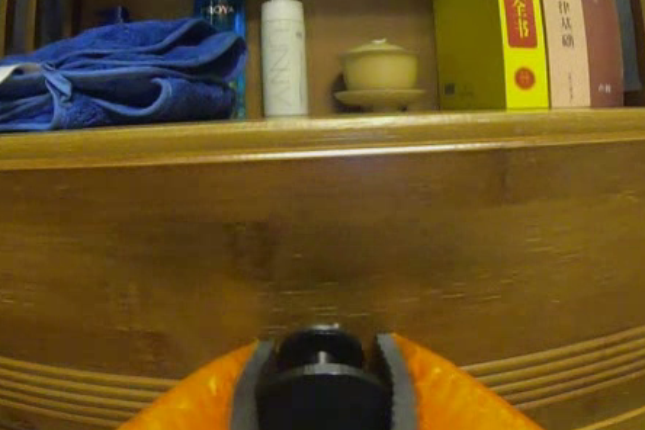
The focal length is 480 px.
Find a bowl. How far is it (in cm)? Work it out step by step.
Position in the image: (376, 66)
Edges: (343, 66), (417, 63)
Size in the image = sqrt((417 - 343)^2 + (66 - 63)^2) = 74 px
Real size: about 7.2 cm
Depth = focal length * real size / size in the image = 480 * 7.2 / 74 = 46.7 cm
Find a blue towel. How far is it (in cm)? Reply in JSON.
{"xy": [137, 70], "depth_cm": 25.4}
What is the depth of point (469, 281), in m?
0.144
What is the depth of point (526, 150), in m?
0.142
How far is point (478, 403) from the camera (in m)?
0.099
